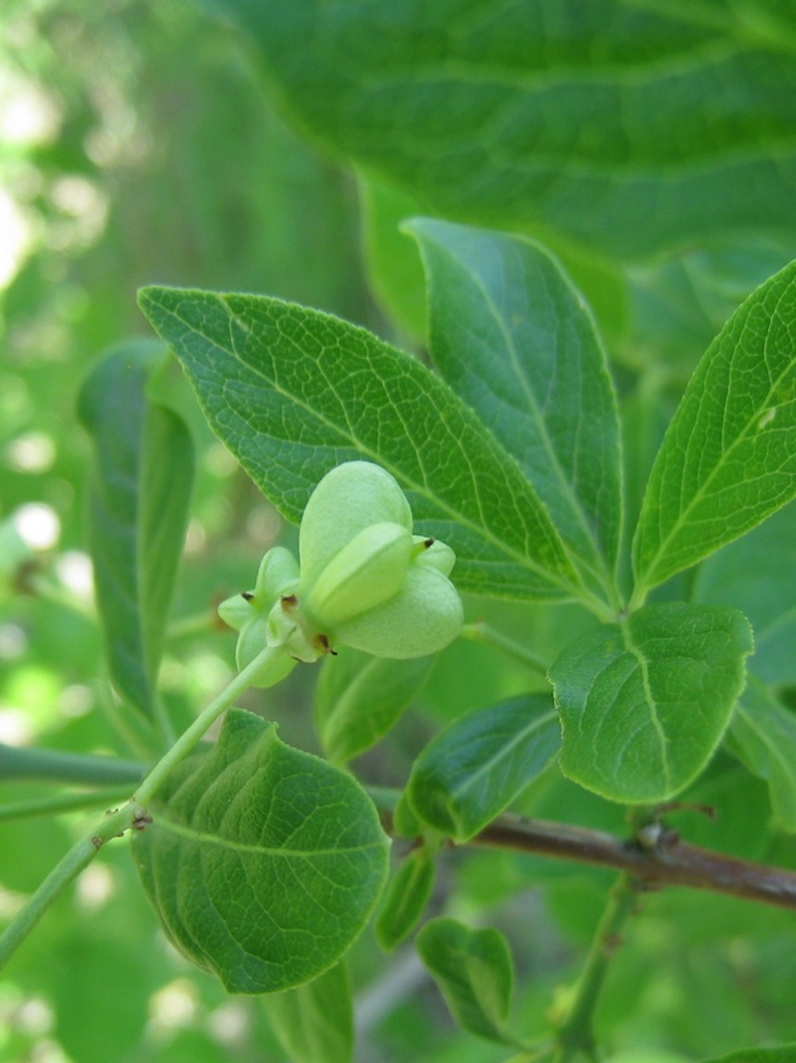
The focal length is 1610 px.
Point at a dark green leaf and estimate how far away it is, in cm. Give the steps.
Location: (360, 412)
Edges: (145, 289), (580, 591)
Span in the image = √((580 - 145)² + (591 - 289)²) = 530 px
True span ≈ 4.6 cm
Distance = focal length × true span / span in the image = 1610 × 4.6 / 530 = 14.0 cm
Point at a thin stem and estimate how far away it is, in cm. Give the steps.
Location: (202, 724)
Edges: (133, 801), (273, 647)
Span in the image = √((273 - 133)² + (801 - 647)²) = 208 px
True span ≈ 1.6 cm
Distance = focal length × true span / span in the image = 1610 × 1.6 / 208 = 12.4 cm
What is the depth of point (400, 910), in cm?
15.9
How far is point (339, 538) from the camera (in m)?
0.126
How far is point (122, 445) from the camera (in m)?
0.188
